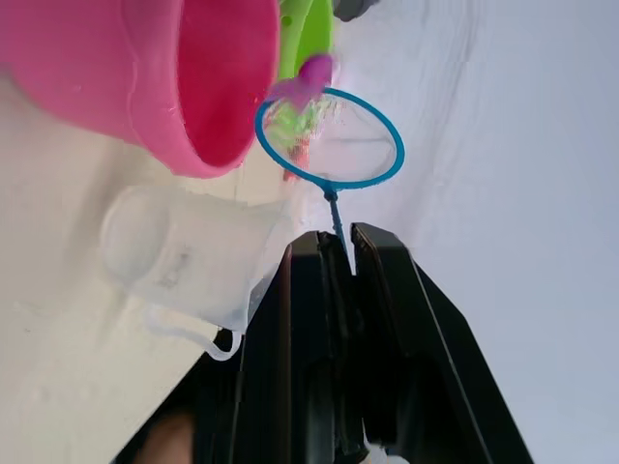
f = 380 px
Q1. Can you tell how far the surface at (122, 201) is from the camera? In cm, please.
A1. 24.5

Q2. What is the depth value of the surface at (132, 293)? In cm, please.
A2. 26.4

Q3. What's the depth of the surface at (374, 147) in this frame? In cm, please.
A3. 19.8

Q4. How much farther off is the surface at (70, 312) than the surface at (444, 307)? In cm, please.
A4. 16.3

